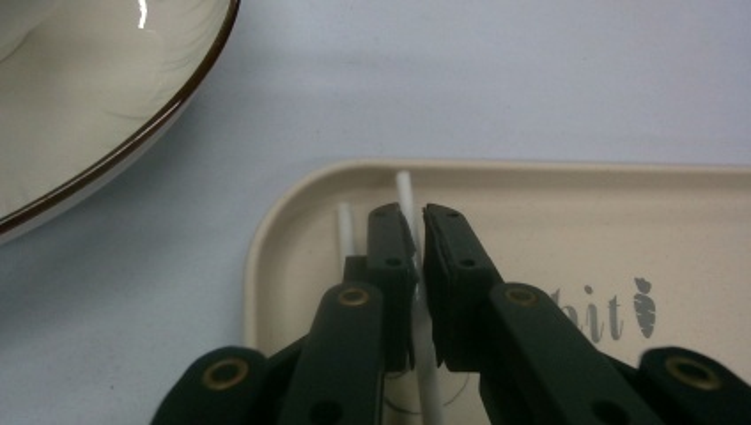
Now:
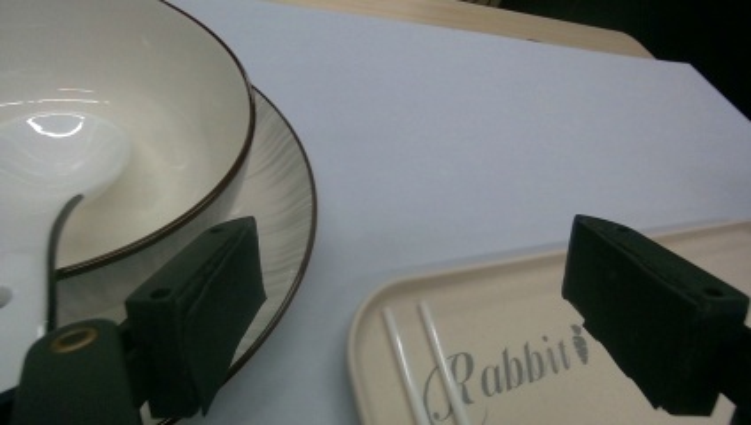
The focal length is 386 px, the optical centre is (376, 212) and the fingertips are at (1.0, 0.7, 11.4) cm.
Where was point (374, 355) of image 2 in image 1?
[307, 266]
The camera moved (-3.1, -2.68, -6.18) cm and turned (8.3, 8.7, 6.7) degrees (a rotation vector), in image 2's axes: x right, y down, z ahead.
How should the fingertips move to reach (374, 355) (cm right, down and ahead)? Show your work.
In image 1: (307, 266)
Lens distortion: small
Without the rotation = (307, 266) rotated by (-8.3, -8.7, -6.7) degrees = (252, 340)
Disparity in x = 252 − 374 = -122 px
Pixels from centre = 252 − 376 = -124 px
Depth = (focal length × move right − pixels from centre × move ahead) / disparity = (386 × (-3.1) − (-124) × (-6.18)) / (-122) = (-1196.6 − 766.32) / (-122) = -1962.92 / (-122) = 16.1 cm
Right of the camera = (x − centre x) × depth / focal length = (374 − 376) × 16.1 / 386 = -0.1 cm
Down from the camera = (y − centre y) × depth / focal length = (355 − 212) × 16.1 / 386 = 6.0 cm
From the fingertips = (right, down, depth) − fingertips = (-0.1, 6.0, 16.1) − (1.0, 0.7, 11.4) = (-1.1, 5.3, 4.7) cm
Would closing now pinch that exact spot? no
